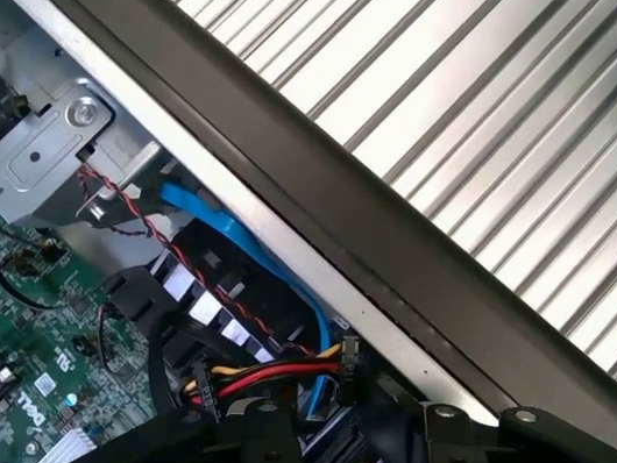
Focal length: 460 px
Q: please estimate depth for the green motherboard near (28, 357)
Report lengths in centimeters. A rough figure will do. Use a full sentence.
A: The estimated depth of the green motherboard near (28, 357) from the camera is 32 centimeters.
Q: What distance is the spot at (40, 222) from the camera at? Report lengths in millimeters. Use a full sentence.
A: The spot at (40, 222) lies at roughly 265 millimeters from the camera.
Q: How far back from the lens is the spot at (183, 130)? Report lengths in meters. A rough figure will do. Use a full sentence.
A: The distance between the lens and the spot at (183, 130) is 0.18 meters.
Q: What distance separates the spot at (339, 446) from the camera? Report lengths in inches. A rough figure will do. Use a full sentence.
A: From the viewpoint of this photo, the spot at (339, 446) is 7 inches away.
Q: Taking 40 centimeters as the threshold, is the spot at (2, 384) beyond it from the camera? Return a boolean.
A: False
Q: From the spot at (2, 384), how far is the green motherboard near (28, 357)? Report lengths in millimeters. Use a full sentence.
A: Going straight from the spot at (2, 384) to the green motherboard near (28, 357) covers 23 millimeters.
